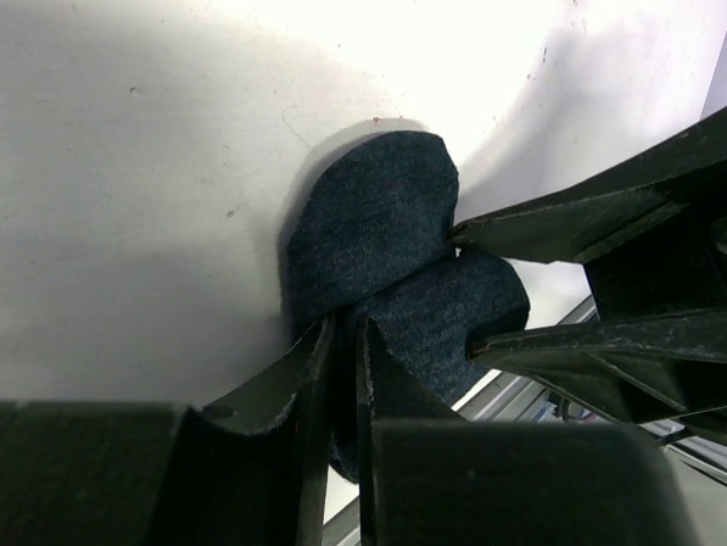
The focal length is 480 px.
Tell me if the socks located at column 375, row 211 is farther away than point column 596, row 50. (yes/no) -> no
Estimate how far the socks located at column 375, row 211 lies from point column 406, row 99 in the physical scene. -> 3.9 centimeters
Let me check the distance from point column 194, row 21 to point column 21, row 295. -> 6.4 centimeters
How far back from the lens is point column 21, row 295? -> 8.9 centimeters
